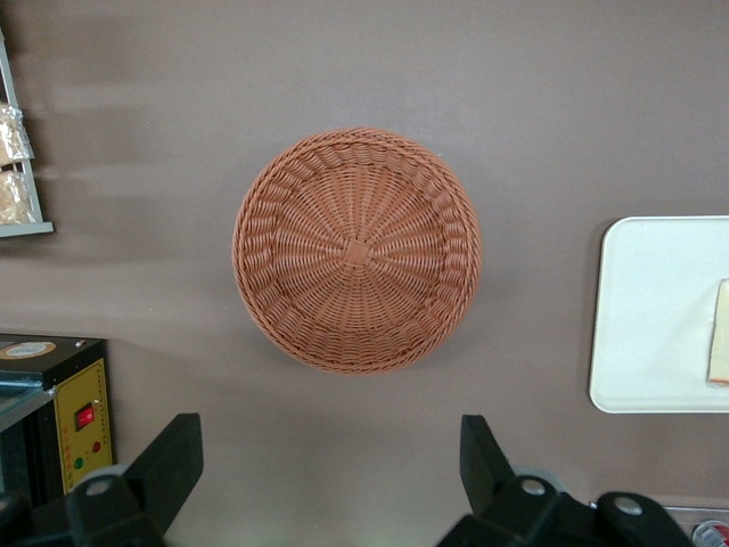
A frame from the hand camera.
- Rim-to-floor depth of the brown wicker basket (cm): 5
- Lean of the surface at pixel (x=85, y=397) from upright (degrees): 3
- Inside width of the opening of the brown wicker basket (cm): 27
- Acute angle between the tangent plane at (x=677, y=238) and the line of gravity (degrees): 89
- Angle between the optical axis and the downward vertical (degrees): 10
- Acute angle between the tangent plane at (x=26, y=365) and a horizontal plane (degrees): 88
